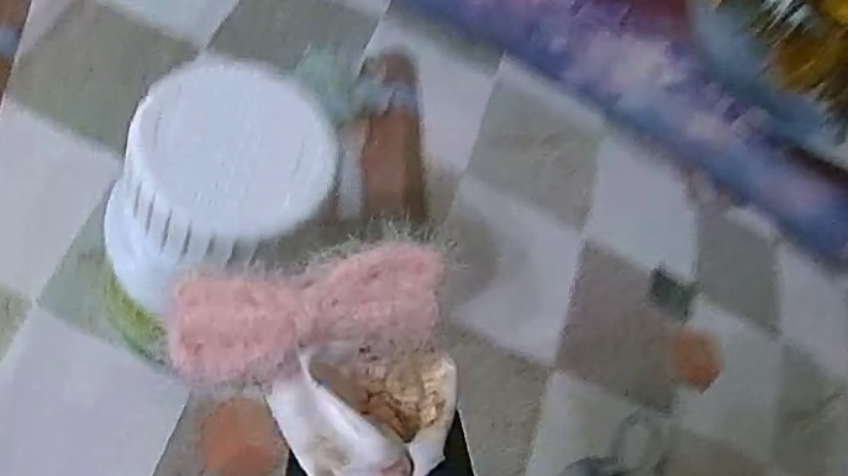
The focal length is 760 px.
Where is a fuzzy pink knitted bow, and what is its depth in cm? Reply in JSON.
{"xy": [230, 328], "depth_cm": 9.9}
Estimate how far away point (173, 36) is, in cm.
31.2
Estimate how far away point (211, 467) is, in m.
0.24
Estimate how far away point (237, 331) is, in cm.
9.9
